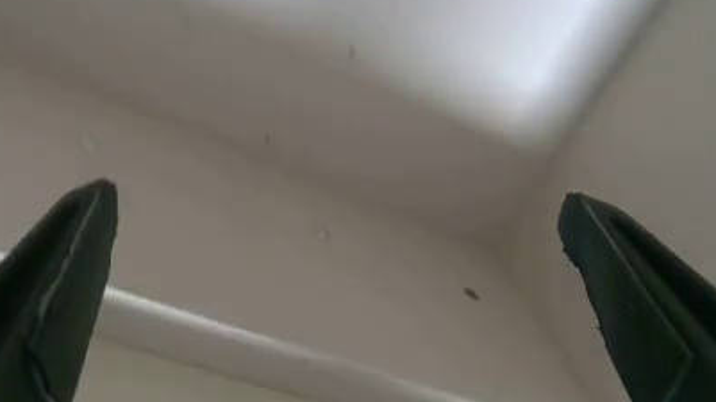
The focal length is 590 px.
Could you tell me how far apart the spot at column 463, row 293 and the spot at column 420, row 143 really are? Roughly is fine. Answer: 79 mm
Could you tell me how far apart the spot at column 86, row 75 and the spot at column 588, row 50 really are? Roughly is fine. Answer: 230 mm
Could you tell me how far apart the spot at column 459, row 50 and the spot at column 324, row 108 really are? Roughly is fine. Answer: 69 mm
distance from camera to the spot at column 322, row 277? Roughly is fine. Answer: 222 mm
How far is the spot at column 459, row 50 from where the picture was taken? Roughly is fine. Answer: 283 mm
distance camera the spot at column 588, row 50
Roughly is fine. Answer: 285 mm
